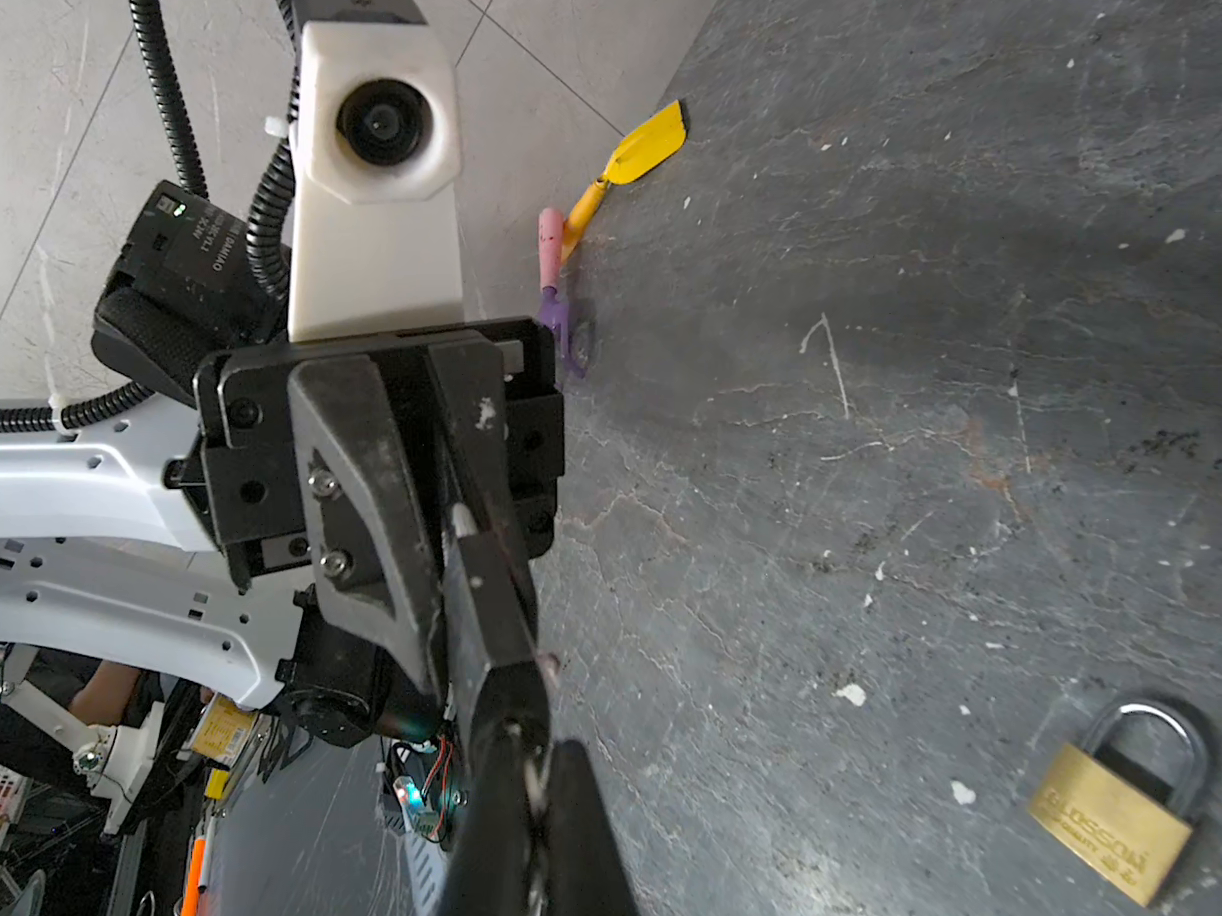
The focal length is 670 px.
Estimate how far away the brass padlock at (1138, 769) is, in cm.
19.7
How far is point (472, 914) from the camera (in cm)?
6.3
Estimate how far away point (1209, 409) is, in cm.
23.6
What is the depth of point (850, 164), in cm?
42.5
